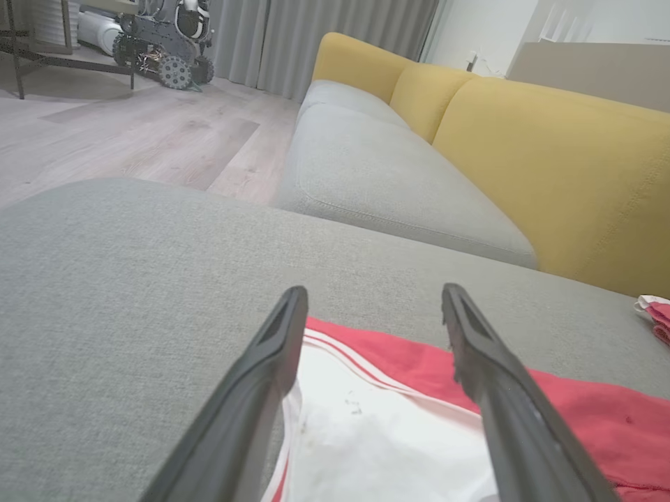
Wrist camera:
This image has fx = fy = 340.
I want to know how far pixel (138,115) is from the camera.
1.77 m
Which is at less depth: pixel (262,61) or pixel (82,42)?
pixel (82,42)
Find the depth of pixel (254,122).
2.30 m
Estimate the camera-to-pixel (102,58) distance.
2.63 m
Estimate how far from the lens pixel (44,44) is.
2.45 m
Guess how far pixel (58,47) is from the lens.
2.47 m
